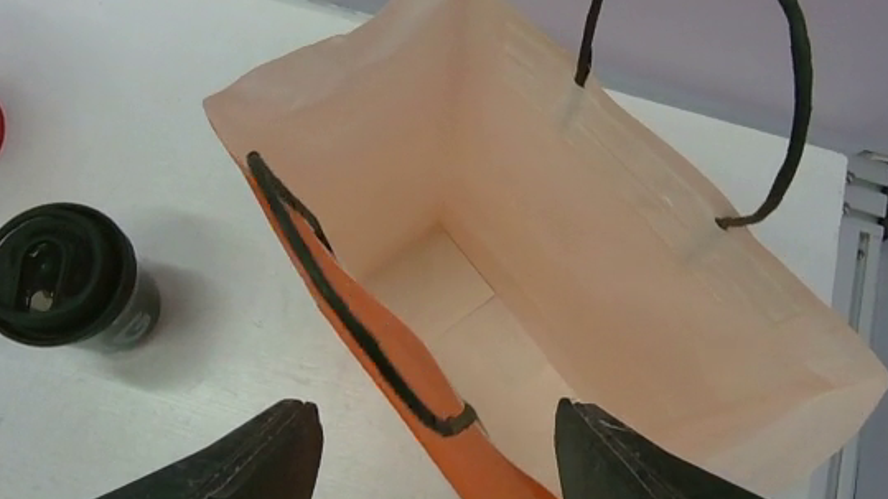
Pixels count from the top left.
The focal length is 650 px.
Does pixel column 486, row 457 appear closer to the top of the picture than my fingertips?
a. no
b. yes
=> a.
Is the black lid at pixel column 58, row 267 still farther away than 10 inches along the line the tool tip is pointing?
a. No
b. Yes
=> a.
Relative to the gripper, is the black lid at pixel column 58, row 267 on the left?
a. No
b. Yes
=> b.
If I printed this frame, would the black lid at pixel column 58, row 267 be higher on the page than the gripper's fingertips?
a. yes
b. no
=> a.
